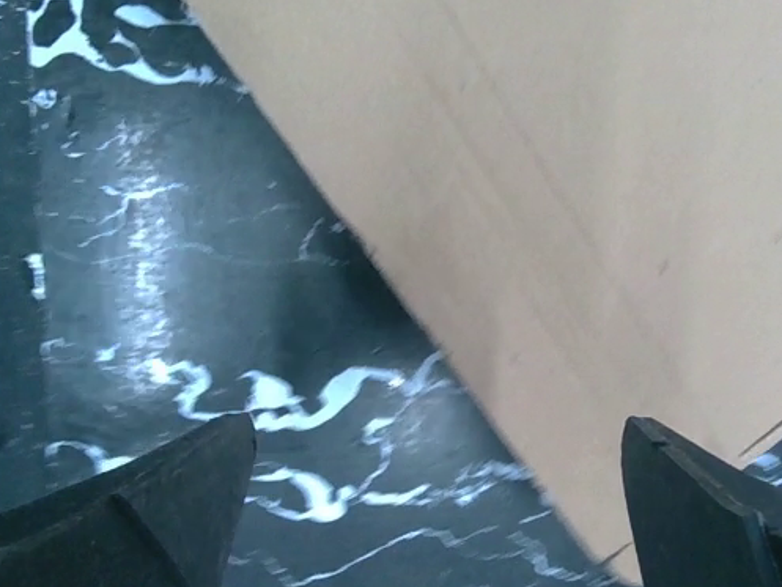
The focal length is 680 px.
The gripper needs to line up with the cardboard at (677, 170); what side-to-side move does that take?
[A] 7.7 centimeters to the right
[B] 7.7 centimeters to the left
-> [A]
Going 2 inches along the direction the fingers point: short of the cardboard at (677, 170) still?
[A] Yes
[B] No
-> [A]
